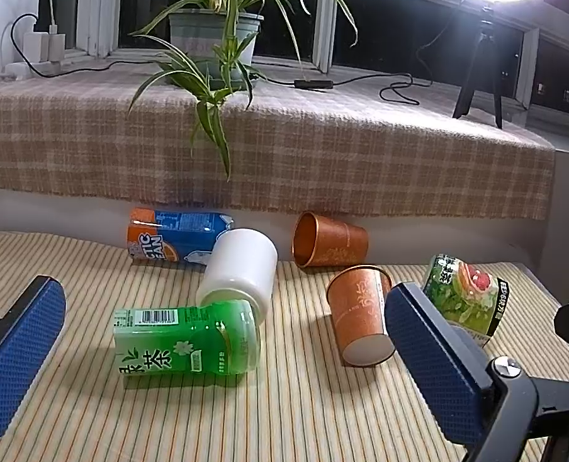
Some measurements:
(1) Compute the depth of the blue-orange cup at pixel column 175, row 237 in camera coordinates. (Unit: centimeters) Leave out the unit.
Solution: 43.3
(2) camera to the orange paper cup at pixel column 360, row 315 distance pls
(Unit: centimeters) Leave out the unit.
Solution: 35.3
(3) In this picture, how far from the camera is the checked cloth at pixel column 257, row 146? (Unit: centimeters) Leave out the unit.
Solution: 46.0
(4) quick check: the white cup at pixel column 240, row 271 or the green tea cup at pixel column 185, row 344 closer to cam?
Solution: green tea cup
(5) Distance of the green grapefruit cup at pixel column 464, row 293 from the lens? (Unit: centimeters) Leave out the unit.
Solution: 37.3
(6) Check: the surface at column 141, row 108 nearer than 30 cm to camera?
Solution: nope
